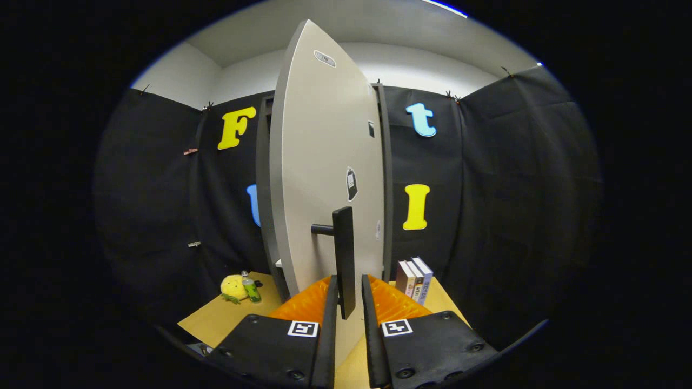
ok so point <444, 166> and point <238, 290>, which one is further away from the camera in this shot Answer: Point <444, 166>
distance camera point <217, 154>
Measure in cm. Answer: 81.4 centimetres
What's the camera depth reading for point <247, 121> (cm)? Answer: 81.7 centimetres
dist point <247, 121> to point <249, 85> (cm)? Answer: 39.9 centimetres
